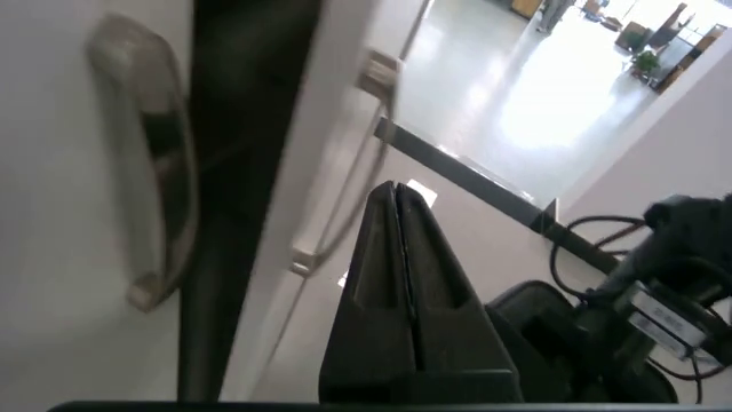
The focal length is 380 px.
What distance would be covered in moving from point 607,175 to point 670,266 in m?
1.35

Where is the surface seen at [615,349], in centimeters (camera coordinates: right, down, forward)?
(18.9, 10.4, 27.8)

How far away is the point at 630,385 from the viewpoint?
27.5 centimetres

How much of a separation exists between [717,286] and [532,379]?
13.8 cm

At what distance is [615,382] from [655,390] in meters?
0.04

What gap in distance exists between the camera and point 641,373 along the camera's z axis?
28.1 centimetres

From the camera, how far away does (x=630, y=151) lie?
1.32 m

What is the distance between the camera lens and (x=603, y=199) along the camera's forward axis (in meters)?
1.44

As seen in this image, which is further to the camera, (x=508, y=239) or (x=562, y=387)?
(x=508, y=239)

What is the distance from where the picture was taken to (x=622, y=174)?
1366 mm

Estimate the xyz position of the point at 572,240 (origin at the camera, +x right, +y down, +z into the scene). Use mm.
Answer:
(866, 124, 1549)

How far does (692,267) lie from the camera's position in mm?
252

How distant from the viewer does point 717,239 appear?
247 mm

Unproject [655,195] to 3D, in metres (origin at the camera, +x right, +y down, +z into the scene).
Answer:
(1.036, -0.057, 1.315)

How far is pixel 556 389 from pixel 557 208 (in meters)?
1.49

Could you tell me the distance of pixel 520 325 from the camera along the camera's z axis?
0.33m

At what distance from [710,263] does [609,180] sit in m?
1.36

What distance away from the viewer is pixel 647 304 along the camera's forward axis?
0.23 meters
